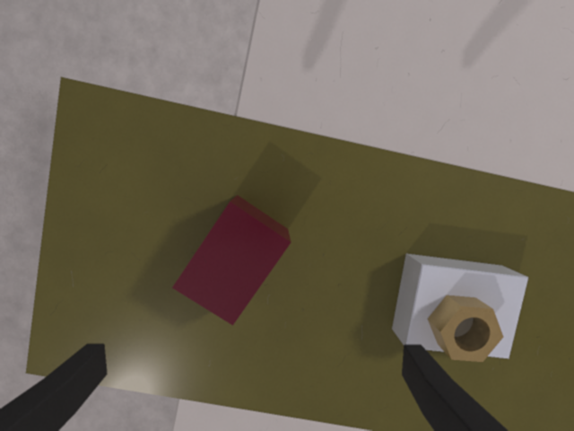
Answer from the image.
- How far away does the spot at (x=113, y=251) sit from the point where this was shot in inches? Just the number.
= 10.6
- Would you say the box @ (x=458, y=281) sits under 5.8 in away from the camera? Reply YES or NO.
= NO
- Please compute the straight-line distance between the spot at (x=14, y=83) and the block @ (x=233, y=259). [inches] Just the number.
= 47.7
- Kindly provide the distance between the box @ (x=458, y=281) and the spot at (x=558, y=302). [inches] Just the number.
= 4.4
